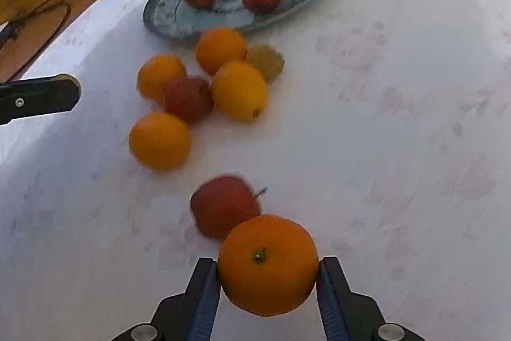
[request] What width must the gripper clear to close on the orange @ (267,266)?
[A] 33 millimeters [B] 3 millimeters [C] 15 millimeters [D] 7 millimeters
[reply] A
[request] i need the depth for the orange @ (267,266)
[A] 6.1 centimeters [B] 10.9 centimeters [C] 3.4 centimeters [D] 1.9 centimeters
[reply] B
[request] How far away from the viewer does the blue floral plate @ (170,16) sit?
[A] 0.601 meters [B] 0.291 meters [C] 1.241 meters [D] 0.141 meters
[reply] B
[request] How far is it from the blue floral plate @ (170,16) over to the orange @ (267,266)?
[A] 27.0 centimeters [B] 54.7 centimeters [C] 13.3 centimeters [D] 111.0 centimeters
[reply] A
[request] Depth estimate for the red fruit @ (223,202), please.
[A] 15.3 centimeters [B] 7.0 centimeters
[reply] A
